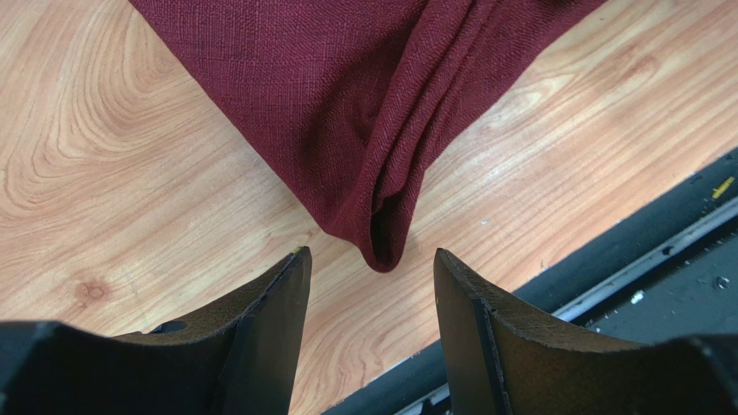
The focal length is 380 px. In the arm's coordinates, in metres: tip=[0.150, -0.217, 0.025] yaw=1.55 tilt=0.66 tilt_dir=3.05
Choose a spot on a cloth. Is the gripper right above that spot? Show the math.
Cloth: at (349, 82)
Going straight down, the gripper lands at: (372, 256)
Gap right in the image: about -0.008 m
Gap up in the image: about 0.069 m
Image right, in the arm's axes = (cos(yaw), sin(yaw)) = (cos(1.55), sin(1.55)) = (0.021, 1.000)
Image up, in the arm's axes = (-sin(yaw), cos(yaw)) = (-1.000, 0.021)
Move = gap right * image right + gap up * image up = -0.008 * (0.021, 1.000) + 0.069 * (-1.000, 0.021) = (-0.069, -0.007) m
Target = tip + move = (0.150, -0.217) + (-0.069, -0.007) = (0.081, -0.224) m
Length of the move = sqrt((-0.069)^2 + (-0.007)^2) = 0.069 m
Lined up (within 0.02 m)? 0.069 >= 0.02, so no
